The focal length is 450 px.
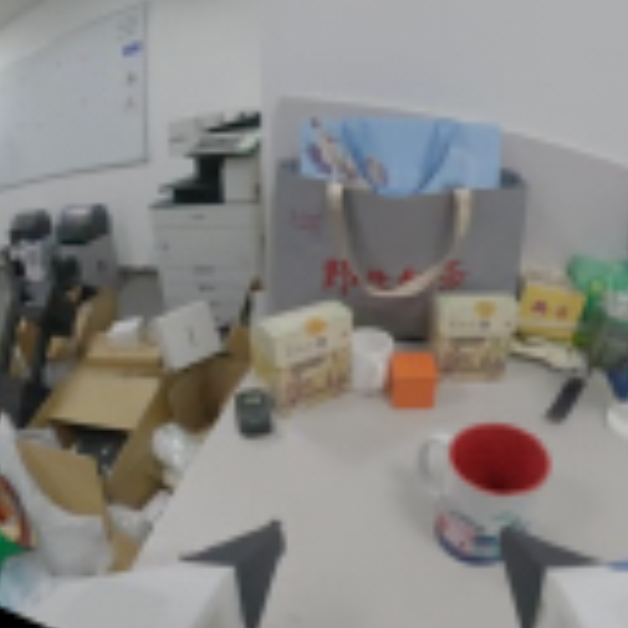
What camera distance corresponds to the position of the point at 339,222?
20.31 inches

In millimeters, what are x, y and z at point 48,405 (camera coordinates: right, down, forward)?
(-1048, 337, 1482)

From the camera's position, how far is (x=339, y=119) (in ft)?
1.88

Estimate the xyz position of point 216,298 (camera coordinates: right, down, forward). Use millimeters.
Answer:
(-511, -81, 2300)

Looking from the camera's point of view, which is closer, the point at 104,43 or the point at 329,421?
the point at 329,421

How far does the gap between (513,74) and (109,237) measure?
303.9cm

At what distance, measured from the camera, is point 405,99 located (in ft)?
1.99

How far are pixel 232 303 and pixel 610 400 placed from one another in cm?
199.0

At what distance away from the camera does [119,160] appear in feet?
9.64

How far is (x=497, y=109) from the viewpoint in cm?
57.3

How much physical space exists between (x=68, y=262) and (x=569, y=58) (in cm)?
309.7

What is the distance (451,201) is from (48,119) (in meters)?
3.68

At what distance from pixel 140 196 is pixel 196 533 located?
3.15 meters

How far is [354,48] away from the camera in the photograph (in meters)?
0.59

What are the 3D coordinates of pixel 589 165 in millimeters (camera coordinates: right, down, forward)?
(408, -233, 557)

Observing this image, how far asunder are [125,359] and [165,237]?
0.79m

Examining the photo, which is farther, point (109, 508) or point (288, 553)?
point (109, 508)

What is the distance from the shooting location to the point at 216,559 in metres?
0.10

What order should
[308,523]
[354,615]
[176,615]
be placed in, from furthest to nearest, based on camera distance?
[308,523] > [354,615] > [176,615]

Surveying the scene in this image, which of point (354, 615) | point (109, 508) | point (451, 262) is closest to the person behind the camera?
point (354, 615)

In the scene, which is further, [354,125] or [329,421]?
[354,125]

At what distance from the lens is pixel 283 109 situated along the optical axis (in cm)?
65.0

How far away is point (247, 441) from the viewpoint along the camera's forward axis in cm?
47.5
